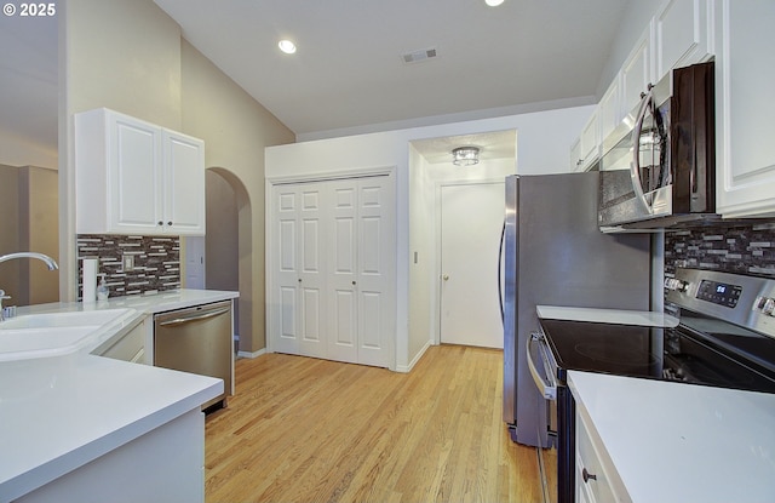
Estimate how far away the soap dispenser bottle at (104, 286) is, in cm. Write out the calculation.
Endpoints: (102, 275), (102, 301)
Actual size ≈ 16.8 cm
Size in pixels = 301 - 275 = 26 px
Focal length ≈ 330 px
Distance = focal length × actual size / size in pixels = 330 × 16.8 / 26 = 213.2 cm
